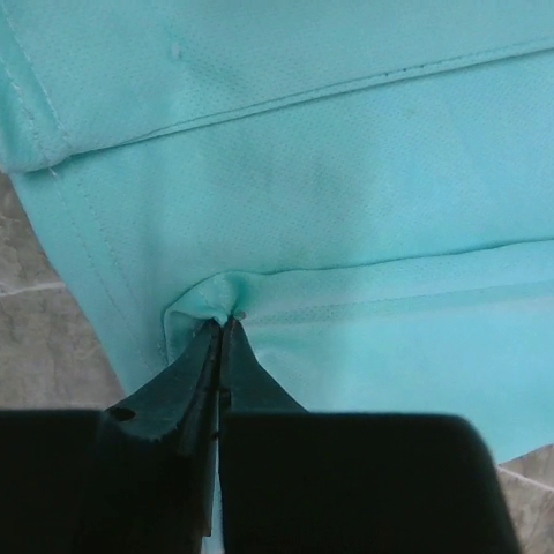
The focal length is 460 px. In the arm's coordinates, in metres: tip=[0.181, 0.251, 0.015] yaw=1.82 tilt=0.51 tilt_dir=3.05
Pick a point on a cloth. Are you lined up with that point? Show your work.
Cloth: pixel (361, 178)
Spot straight below the gripper: (221, 327)
Offset right in the image: about 0.044 m
Offset up in the image: about 0.049 m
Image right, in the arm's axes = (cos(yaw), sin(yaw)) = (cos(1.82), sin(1.82)) = (-0.247, 0.969)
Image up, in the arm's axes = (-sin(yaw), cos(yaw)) = (-0.969, -0.247)
Move = offset right * image right + offset up * image up = 0.044 * (-0.247, 0.969) + 0.049 * (-0.969, -0.247) = (-0.058, 0.031) m
Target = tip + move = (0.181, 0.251) + (-0.058, 0.031) = (0.123, 0.282) m
Distance to move = sqrt((-0.058)^2 + 0.031^2) = 0.066 m
Lined up (within 0.02 m)? 0.066 >= 0.02, so no
